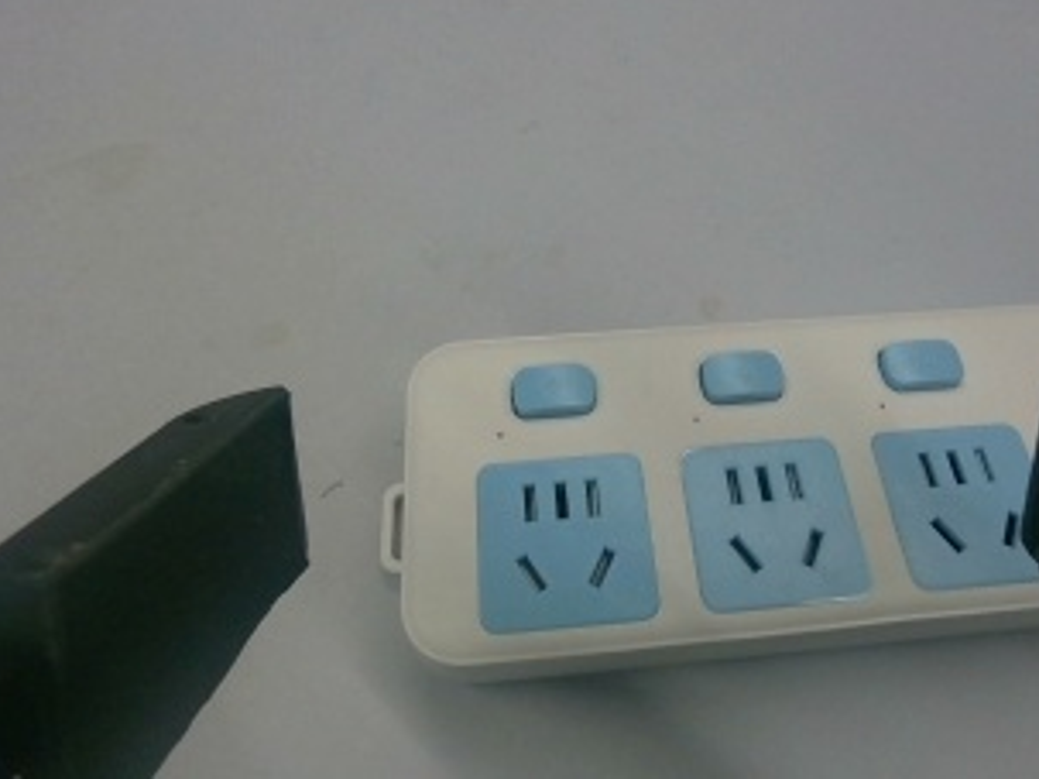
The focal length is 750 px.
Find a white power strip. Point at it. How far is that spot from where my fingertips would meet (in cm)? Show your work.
Where the fingertips would meet: at (654, 410), depth: about 11.2 cm
White power strip: at (701, 492), depth: about 15.3 cm
Ahead = object depth - fingertip depth = 15.3 - 11.2 = 4.1 cm
Right of the fingertips: about 1.3 cm
Down from the fingertips: about 1.9 cm
Straight-line distance = sqrt(ahead^2 + right^2 + down^2) = sqrt(4.1^2 + 1.3^2 + 1.9^2) = 4.7 cm
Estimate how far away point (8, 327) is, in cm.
20.2
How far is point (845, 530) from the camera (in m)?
0.150
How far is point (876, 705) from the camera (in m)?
0.160
